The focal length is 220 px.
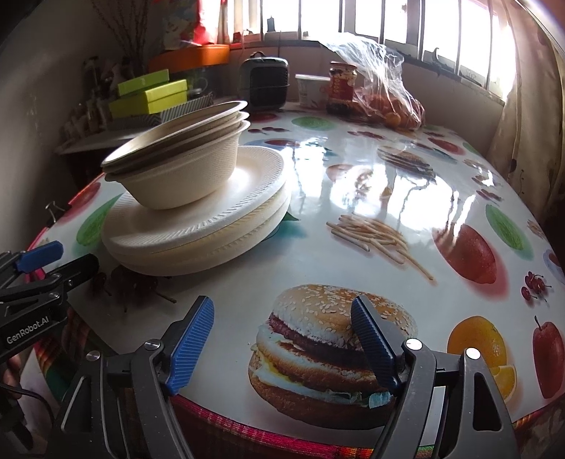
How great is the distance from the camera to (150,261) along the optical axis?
0.375 ft

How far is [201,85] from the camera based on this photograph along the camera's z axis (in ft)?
2.018

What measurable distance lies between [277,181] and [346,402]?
141mm

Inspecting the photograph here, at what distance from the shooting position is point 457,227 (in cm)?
17.9

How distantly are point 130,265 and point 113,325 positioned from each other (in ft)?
0.142

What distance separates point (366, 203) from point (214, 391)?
0.627 feet

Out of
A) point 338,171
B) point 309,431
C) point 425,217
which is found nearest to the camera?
point 309,431

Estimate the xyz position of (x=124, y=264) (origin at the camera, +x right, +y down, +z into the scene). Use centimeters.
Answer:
(-10.7, 2.2, 12.3)

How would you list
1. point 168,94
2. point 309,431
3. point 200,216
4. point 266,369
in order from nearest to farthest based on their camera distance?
1. point 309,431
2. point 266,369
3. point 200,216
4. point 168,94

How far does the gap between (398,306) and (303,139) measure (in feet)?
0.907

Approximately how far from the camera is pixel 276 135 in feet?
1.103

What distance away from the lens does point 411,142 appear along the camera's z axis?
0.371m

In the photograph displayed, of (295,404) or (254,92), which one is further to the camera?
(254,92)

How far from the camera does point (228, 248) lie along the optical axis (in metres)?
0.130

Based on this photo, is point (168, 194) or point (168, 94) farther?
point (168, 94)

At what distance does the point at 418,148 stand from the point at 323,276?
361mm

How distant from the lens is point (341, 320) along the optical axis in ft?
0.383

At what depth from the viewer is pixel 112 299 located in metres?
0.120

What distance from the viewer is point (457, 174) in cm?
28.0

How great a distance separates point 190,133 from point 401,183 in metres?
0.229

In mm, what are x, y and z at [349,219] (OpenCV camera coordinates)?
(56, -8, 182)

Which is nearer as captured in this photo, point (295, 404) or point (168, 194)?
point (295, 404)

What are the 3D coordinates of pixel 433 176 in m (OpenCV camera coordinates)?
(0.213, -0.077, 0.260)
